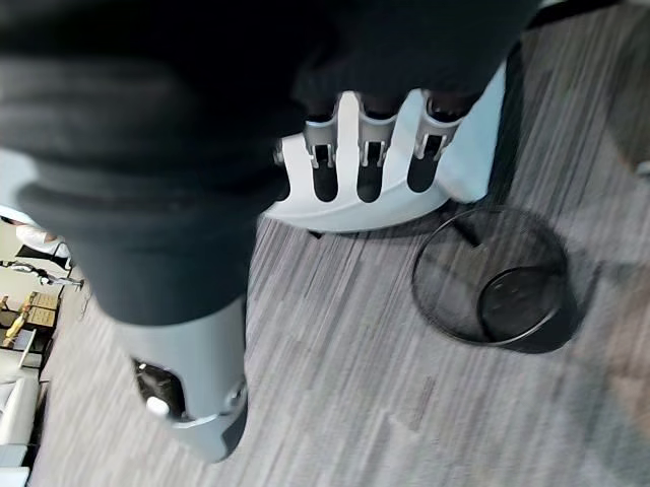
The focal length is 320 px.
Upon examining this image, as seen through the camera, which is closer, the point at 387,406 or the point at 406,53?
the point at 406,53

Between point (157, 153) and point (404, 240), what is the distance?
2.785 ft

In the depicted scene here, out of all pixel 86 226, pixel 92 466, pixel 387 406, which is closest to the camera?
pixel 86 226

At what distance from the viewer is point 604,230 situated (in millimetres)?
567

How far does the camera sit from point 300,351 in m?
0.957

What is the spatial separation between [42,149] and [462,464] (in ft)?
2.413

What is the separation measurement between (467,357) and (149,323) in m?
0.705

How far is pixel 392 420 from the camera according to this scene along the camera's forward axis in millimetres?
698

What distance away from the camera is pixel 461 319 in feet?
2.218

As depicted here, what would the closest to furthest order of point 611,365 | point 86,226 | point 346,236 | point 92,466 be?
point 86,226, point 611,365, point 346,236, point 92,466

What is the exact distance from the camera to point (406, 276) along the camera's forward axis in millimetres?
803

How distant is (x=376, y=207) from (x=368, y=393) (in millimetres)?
455

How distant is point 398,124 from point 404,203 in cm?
14.0

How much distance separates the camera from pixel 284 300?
1094 mm

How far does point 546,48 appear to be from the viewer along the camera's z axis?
765 millimetres

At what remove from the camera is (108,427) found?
5.618ft

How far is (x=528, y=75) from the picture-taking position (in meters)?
0.773

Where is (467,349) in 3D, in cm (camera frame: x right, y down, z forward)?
(31.6, 18.4, 64.9)

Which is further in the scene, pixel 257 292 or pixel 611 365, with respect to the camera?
pixel 257 292

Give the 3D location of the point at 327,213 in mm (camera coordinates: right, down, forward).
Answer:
(32, -83, 591)

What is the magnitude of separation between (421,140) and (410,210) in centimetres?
49.7

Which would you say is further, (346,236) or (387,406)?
(346,236)

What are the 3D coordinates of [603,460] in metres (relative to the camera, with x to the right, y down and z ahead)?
(0.431, 0.298, 0.465)
